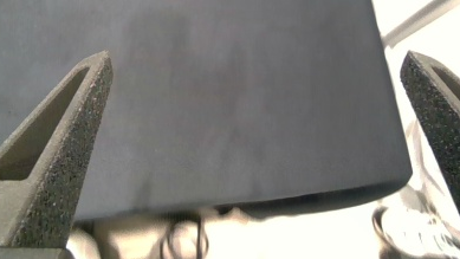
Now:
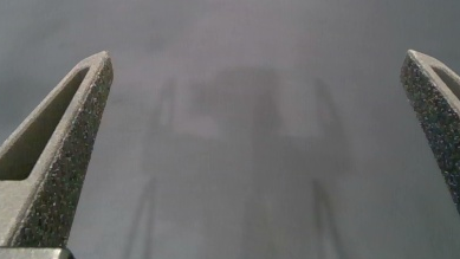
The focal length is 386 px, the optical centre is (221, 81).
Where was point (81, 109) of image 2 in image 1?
on the gripper
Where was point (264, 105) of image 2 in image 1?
[151, 88]
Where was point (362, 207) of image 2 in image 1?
[221, 141]
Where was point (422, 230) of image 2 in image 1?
[257, 147]
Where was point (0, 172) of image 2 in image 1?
on the gripper
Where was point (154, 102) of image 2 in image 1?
hidden
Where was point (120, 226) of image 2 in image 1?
hidden
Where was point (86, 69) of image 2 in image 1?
on the gripper
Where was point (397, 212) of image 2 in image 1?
[242, 139]
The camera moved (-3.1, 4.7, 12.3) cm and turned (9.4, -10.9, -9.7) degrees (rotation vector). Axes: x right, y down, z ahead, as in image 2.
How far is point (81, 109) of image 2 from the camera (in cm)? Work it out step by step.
Match in image 1: it moves with the camera, so can't triangulate
Depth ≈ 9.7 cm
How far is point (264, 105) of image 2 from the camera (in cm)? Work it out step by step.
Match in image 1: (151, 88)
Lens distortion: small
Without the rotation = (151, 88) rotated by (-9.4, 10.9, 9.7) degrees = (219, 146)
Parallax in x = 219 - 264 = -45 px
Pixels from centre = 219 - 221 = -2 px
Depth = (focal length * move right - pixels from centre * move ahead) / parallax = (386 * (-3.1) - (-2) * 12.3) / (-45) = (-1196.6 - (-24.6)) / (-45) = -1172 / (-45) = 26.0 cm
